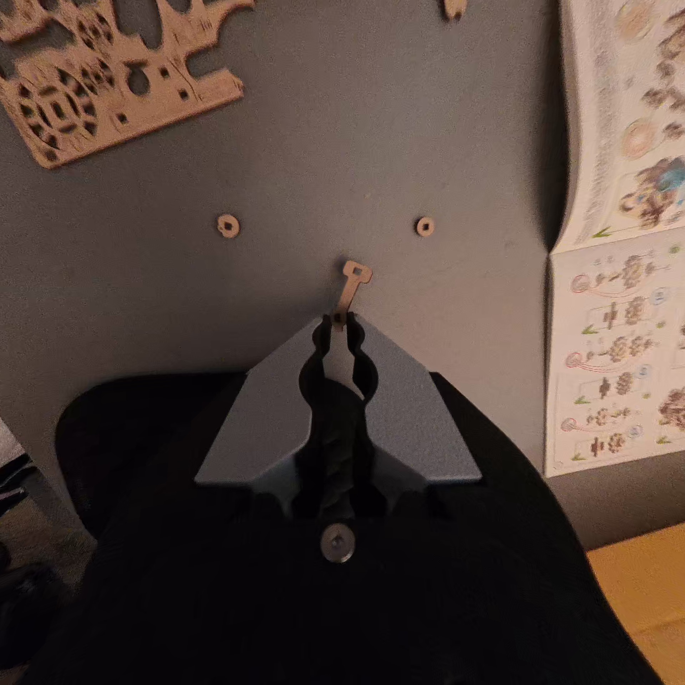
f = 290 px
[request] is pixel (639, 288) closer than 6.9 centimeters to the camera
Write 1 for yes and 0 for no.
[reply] 0
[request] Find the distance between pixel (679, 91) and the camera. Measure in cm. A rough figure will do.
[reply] Around 12 centimeters.
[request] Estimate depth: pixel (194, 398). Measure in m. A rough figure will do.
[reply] I'd estimate 0.15 meters.
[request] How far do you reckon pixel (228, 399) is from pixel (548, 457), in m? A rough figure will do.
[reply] About 0.22 meters.
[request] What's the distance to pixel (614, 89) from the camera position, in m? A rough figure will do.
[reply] 0.12 meters, roughly.
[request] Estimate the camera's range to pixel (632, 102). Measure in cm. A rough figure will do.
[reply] Approximately 12 centimeters.
